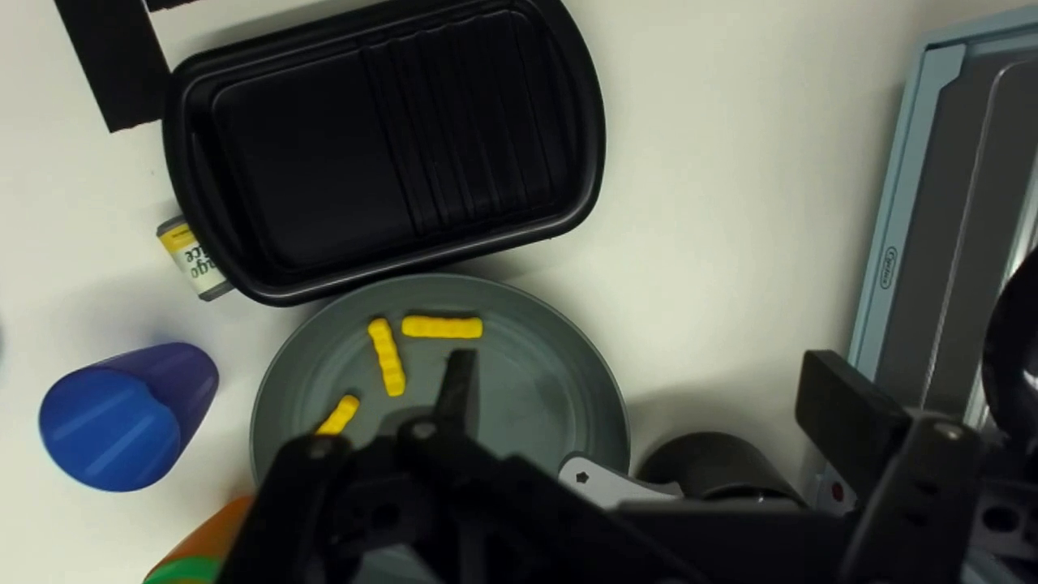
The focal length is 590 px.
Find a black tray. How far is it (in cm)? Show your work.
Location: (309, 178)
Opposite edges: (175, 196), (598, 85)
Size in pixels = sqrt((598 - 175)^2 + (196 - 85)^2) = 437 px
Actual size: about 26.2 cm
Depth = focal length * actual size / size in pixels = 590 * 26.2 / 437 = 35.4 cm
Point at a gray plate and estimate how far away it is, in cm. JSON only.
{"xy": [523, 385], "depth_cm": 42.3}
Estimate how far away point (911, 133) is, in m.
0.350
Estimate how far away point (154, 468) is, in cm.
36.9
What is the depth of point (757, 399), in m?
0.438
